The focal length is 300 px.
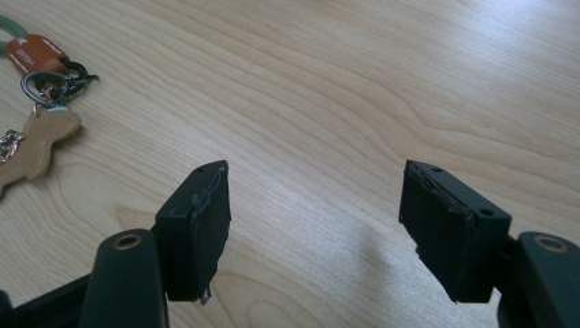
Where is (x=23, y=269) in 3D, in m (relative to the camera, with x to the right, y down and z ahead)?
(-0.115, 0.046, 0.128)

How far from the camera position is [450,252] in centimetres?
7.4

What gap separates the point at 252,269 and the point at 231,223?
23mm

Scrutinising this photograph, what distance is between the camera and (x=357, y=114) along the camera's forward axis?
0.16m

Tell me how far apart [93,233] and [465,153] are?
18.1cm

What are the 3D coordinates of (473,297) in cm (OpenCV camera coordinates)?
(4.5, 3.2, 7.1)

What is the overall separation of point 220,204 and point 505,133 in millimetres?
149

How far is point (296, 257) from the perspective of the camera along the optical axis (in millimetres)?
127

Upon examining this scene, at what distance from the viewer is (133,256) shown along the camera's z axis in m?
0.06

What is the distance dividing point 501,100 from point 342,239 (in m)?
0.12

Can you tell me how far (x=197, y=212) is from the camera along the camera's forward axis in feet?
0.23

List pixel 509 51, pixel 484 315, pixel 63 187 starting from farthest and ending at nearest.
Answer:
pixel 509 51 → pixel 63 187 → pixel 484 315

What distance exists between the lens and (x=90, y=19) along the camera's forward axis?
206 millimetres

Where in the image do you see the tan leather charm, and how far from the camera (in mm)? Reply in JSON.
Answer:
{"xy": [34, 144], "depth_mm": 153}

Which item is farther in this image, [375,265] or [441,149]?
[441,149]

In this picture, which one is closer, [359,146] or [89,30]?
[359,146]

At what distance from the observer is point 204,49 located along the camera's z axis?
0.19 m

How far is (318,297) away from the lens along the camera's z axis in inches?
4.69

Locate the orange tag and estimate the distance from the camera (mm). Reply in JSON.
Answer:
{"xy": [32, 53], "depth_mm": 174}
